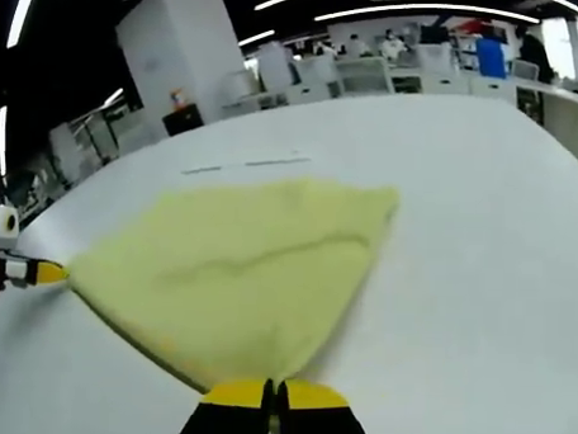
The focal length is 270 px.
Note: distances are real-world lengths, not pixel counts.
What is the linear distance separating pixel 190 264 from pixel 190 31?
322.5 cm

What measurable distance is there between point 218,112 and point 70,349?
2.99 meters

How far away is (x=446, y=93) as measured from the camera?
65.40 inches

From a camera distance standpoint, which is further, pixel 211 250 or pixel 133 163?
pixel 133 163

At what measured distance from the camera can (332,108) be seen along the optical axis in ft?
2.36

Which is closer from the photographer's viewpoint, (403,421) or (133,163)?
(403,421)

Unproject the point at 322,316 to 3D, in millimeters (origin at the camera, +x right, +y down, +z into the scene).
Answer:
(19, 54, 139)

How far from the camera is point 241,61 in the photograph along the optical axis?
304.4 cm

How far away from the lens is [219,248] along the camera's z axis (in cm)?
22.4

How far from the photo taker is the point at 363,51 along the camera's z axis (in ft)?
17.12

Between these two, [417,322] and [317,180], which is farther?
[317,180]

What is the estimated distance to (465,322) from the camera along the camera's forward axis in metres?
0.11

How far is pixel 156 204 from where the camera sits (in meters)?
0.39

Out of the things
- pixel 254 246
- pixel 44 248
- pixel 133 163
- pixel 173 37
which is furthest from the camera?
pixel 173 37

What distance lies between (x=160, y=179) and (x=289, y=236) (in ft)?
1.49

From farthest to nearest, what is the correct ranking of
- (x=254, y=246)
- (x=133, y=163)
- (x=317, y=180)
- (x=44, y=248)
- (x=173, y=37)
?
(x=173, y=37), (x=133, y=163), (x=44, y=248), (x=317, y=180), (x=254, y=246)

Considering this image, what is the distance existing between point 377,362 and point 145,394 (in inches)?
5.29

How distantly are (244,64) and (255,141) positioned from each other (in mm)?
3158

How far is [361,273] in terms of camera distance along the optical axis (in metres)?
0.16

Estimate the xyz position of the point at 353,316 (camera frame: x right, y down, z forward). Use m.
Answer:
(0.037, 0.055, 0.140)

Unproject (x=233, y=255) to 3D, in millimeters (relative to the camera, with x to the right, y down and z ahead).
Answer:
(-44, 30, 208)

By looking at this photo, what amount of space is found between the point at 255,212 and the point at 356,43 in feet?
21.89

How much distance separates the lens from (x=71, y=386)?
0.12m
